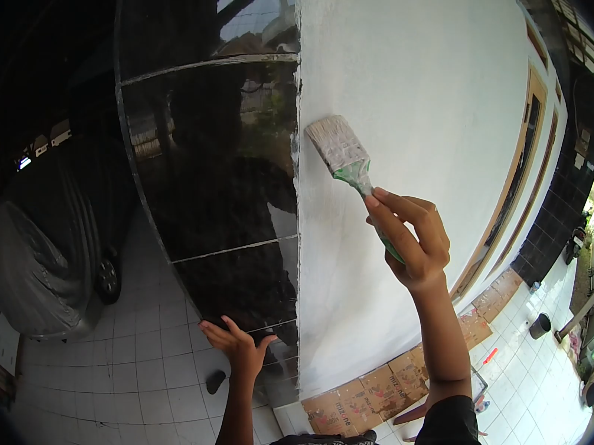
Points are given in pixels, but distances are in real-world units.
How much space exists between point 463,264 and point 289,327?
0.805 meters

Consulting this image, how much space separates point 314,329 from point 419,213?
0.480 metres

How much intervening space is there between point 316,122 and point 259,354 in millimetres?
474

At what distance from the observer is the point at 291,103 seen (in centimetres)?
23.6

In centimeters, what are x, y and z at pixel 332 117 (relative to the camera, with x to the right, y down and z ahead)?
(4.2, -12.5, 25.1)

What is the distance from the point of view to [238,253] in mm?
332

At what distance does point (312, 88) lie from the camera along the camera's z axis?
233 millimetres

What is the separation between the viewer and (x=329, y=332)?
614mm

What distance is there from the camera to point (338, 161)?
23.8 centimetres

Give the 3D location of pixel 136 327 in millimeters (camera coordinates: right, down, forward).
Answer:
(-1576, 1012, 1643)

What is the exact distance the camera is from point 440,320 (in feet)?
0.836

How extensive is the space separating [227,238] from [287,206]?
9.5cm

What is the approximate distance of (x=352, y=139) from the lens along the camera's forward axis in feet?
0.789

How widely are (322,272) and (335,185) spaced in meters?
0.182

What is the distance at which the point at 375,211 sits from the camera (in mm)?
215

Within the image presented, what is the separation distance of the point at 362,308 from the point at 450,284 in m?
0.602

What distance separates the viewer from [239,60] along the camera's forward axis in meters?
0.187

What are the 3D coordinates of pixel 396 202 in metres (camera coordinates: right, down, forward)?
(0.097, -0.020, 0.210)
